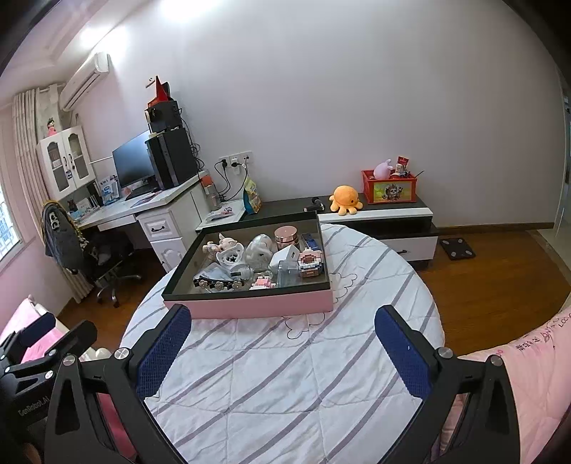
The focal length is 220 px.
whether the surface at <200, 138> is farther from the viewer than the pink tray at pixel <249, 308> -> Yep.
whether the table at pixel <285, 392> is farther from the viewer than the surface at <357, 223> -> Nope.
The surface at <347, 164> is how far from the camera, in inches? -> 53.7 inches.
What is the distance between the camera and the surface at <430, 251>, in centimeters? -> 116.7 centimeters.
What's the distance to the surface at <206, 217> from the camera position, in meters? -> 1.487 meters.
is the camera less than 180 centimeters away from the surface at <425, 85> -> Yep.
